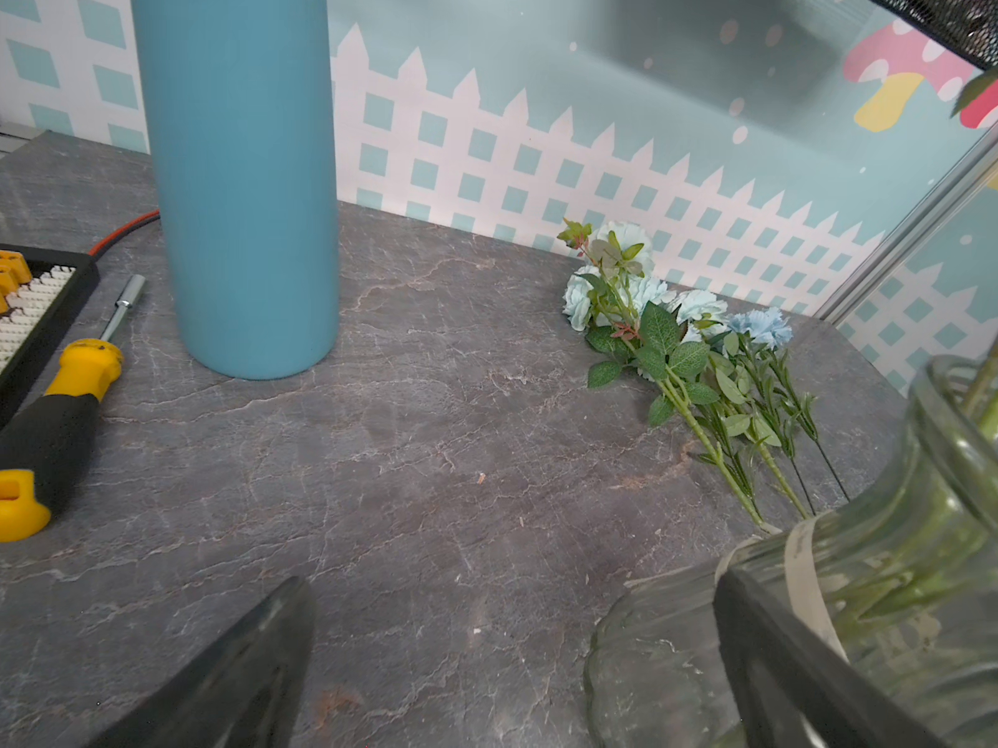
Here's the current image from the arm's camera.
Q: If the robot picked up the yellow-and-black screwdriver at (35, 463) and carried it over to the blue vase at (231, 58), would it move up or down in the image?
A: up
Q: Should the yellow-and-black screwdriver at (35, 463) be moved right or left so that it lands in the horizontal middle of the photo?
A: right
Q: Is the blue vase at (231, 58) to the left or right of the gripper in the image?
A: left
